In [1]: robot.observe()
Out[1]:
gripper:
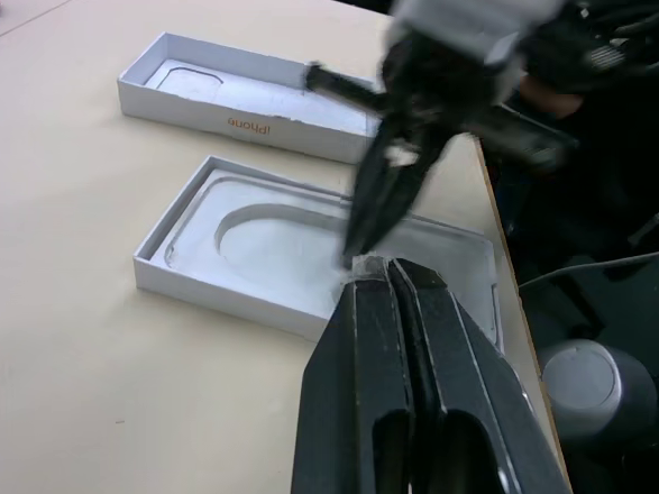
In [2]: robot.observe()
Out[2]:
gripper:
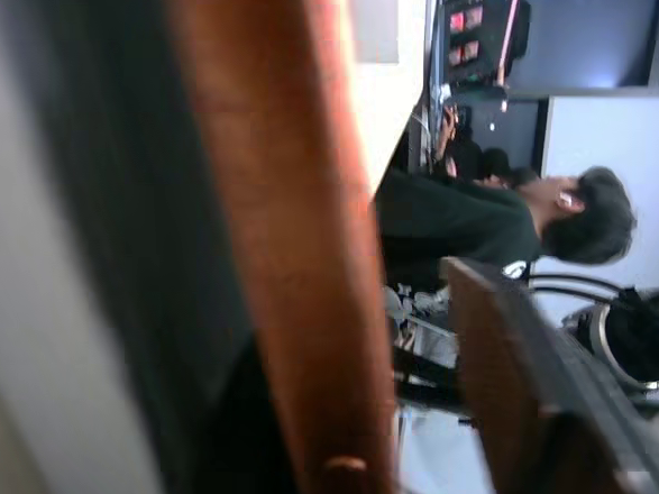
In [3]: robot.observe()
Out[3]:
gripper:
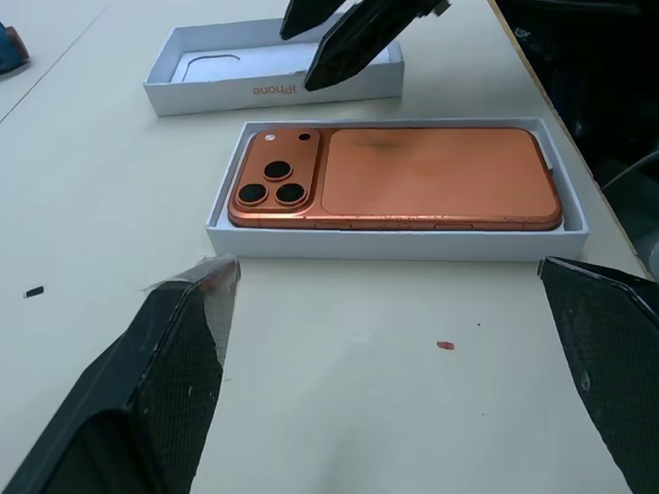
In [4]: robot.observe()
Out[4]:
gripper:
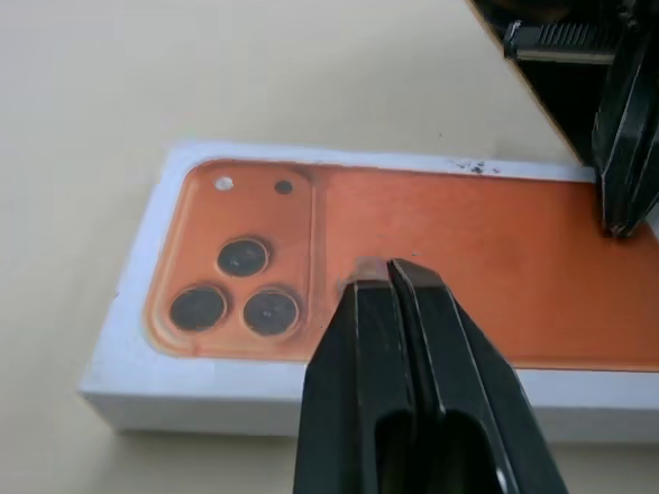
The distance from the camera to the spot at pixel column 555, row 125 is 23.0cm.
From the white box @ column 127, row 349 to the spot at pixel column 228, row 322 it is 2.4cm.
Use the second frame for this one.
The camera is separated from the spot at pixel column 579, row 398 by 5.9cm.
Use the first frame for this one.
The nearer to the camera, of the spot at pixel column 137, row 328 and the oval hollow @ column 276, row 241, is the spot at pixel column 137, row 328.
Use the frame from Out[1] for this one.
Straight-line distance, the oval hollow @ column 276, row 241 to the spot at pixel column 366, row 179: 7.0cm.
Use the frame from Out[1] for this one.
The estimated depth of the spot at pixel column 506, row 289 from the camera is 26.5cm.
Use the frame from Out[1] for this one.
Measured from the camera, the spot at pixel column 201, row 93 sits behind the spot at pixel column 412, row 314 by 27.1cm.
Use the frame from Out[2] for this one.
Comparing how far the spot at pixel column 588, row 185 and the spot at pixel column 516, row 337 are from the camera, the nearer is the spot at pixel column 516, row 337.
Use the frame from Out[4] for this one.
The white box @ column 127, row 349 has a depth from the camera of 10.4cm.
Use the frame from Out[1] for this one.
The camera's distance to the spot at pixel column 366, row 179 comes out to 20.2cm.
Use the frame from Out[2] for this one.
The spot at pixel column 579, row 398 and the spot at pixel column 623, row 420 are 0.6cm apart.
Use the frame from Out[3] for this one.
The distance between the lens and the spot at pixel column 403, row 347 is 18.1cm.
